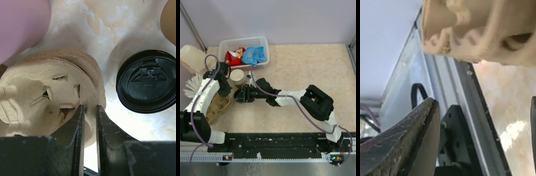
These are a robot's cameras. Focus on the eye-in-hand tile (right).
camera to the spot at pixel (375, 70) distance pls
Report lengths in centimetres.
66.3
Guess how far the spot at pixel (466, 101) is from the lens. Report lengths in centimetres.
40.6
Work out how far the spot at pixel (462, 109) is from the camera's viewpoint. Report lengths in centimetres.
41.6
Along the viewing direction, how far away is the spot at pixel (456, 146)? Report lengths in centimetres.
40.9
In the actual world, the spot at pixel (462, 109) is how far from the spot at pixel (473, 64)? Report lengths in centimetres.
5.4
